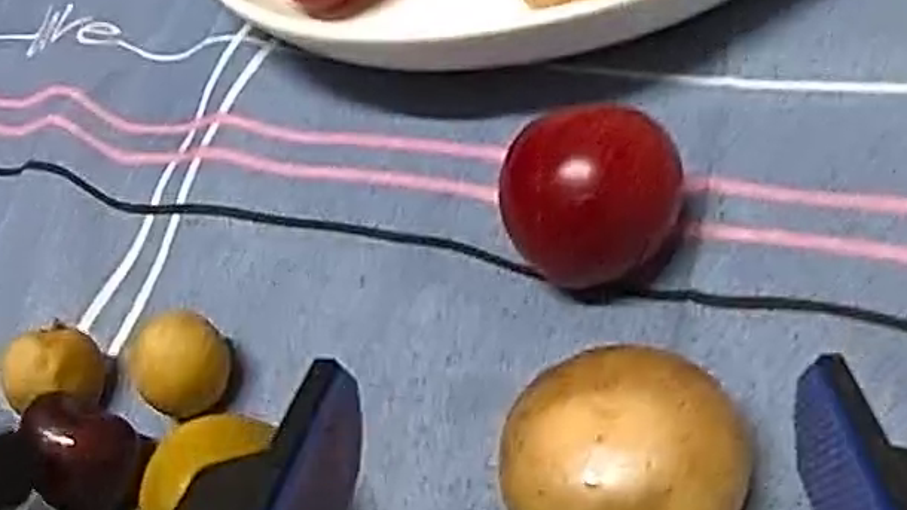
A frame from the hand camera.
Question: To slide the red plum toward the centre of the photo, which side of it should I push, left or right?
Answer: right

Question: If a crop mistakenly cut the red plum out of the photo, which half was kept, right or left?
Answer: left

